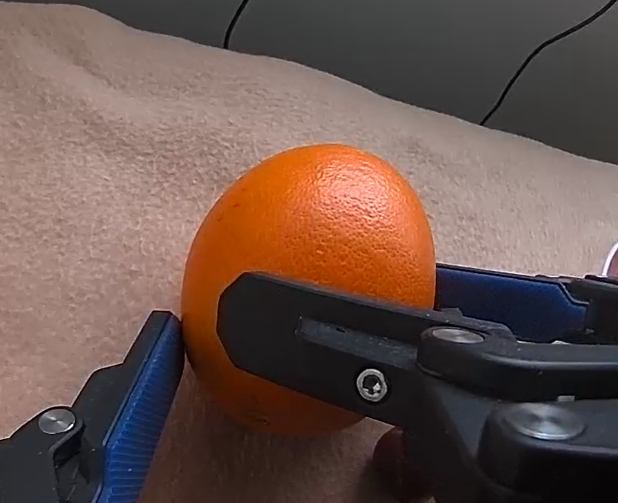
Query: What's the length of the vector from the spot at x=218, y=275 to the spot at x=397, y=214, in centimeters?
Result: 4.3 cm.
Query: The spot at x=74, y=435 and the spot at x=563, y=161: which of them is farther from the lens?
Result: The spot at x=563, y=161.
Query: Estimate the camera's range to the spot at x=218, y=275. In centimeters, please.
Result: 10.9 cm.
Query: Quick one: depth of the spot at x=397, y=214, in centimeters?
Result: 11.7 cm.
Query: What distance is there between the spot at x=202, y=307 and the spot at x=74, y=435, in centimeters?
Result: 4.3 cm.
